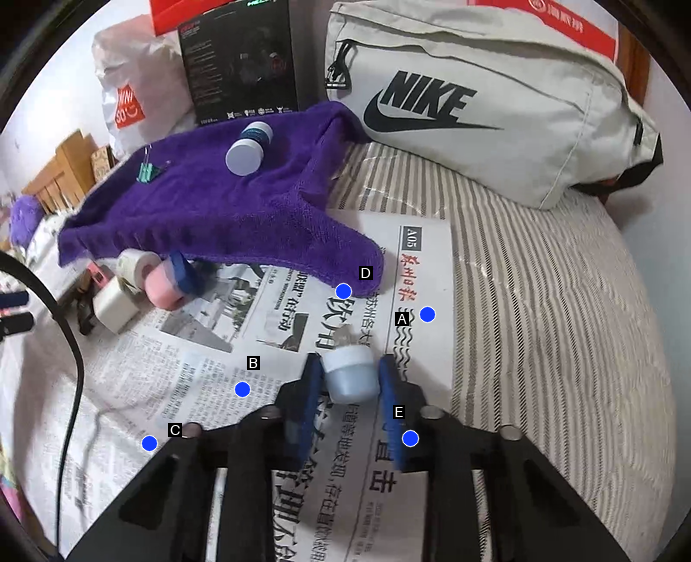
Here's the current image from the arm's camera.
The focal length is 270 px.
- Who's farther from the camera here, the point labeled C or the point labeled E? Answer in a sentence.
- The point labeled C is more distant.
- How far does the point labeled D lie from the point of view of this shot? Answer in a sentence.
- I'd say 14.8 centimetres.
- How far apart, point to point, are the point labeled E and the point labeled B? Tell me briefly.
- approx 8.7 centimetres
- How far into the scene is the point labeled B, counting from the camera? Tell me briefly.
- 11.9 centimetres or so.
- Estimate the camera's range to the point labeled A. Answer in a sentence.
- That's 13.8 centimetres.
